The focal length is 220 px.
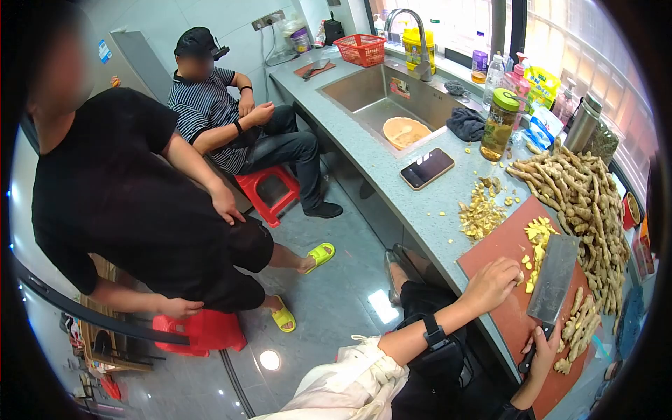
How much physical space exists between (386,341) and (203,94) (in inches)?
46.18

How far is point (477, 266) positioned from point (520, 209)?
19.9 centimetres

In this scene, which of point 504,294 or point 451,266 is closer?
point 504,294

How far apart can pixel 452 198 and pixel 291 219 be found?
1202 mm

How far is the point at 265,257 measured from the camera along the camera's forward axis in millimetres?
844

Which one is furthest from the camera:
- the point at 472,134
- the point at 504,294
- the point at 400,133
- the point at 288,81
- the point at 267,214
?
the point at 267,214

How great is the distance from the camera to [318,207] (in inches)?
55.18

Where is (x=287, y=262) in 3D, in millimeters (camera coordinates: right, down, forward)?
(-273, 317, 1138)

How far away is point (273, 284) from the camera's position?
1295 millimetres

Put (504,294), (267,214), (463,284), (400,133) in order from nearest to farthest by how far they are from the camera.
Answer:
1. (504,294)
2. (463,284)
3. (400,133)
4. (267,214)

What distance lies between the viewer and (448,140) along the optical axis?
549 mm

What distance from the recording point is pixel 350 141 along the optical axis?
2.099 feet

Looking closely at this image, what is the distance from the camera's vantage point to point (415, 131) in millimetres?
848

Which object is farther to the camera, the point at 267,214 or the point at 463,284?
the point at 267,214

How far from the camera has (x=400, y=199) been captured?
496mm

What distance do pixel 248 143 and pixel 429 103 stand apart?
2.935 feet

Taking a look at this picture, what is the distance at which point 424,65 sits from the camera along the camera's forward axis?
639mm

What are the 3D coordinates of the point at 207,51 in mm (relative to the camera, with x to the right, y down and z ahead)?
(-578, -687, 641)

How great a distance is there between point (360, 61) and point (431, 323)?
3.674 feet

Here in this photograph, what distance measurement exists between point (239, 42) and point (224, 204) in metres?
1.40

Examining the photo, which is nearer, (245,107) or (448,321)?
(448,321)

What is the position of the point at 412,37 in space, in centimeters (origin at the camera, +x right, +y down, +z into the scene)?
(31.4, -69.6, 64.7)

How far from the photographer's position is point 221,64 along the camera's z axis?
1.20 m
